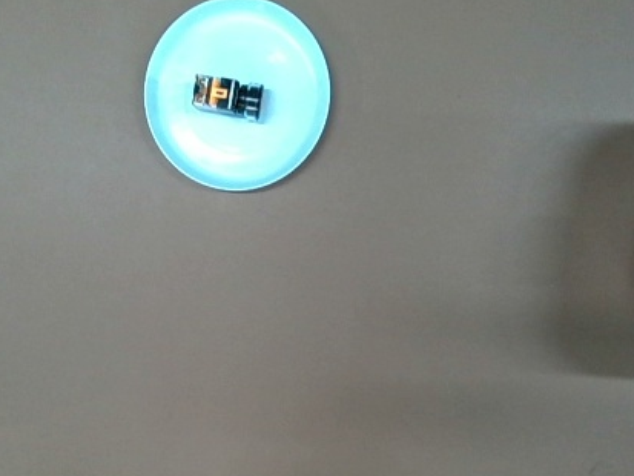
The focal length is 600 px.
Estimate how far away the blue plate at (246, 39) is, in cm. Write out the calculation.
Actual size ≈ 18.3 cm
Edge pixels: (145, 93), (329, 93)
Size in the image = 329 - 145 = 184 px
Distance = focal length * actual size / size in the image = 600 * 18.3 / 184 = 59.7 cm
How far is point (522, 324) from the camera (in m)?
0.620
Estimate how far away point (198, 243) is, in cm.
63.1
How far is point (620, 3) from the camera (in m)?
0.562
